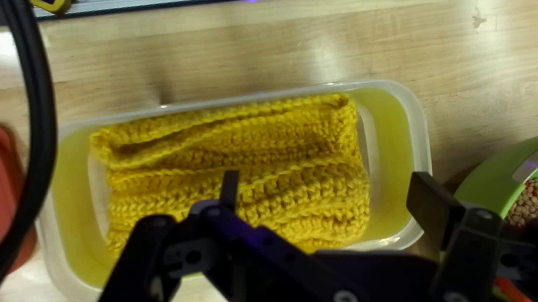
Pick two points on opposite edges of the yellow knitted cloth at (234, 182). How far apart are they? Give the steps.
True size ≈ 16.7 cm
Edges: (111, 197), (363, 167)
Apparent size = √((363 − 111)² + (197 − 167)²) = 254 px
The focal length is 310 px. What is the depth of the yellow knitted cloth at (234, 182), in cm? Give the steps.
Distance from the camera = focal length × true size ÷ apparent size = 310 × 16.7 ÷ 254 = 20.4 cm
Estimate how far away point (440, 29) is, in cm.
26.7
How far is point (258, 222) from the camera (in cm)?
17.9
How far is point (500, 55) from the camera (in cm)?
27.6
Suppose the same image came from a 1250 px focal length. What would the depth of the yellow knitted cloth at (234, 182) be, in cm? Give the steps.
Distance from the camera = focal length × true size ÷ apparent size = 1250 × 16.7 ÷ 254 = 82.2 cm
